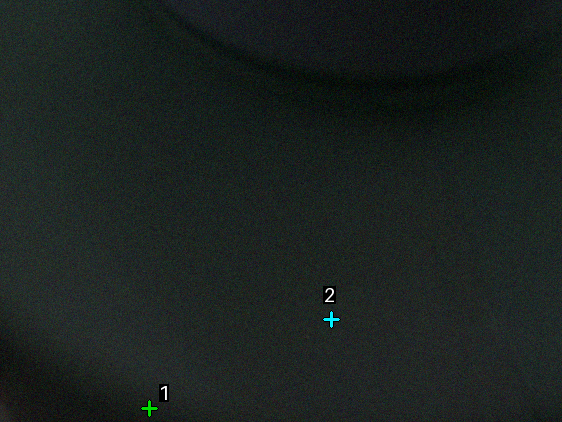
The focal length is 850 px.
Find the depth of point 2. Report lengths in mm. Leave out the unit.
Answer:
57
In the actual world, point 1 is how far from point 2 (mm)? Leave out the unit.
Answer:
14
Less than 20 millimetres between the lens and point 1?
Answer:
nope
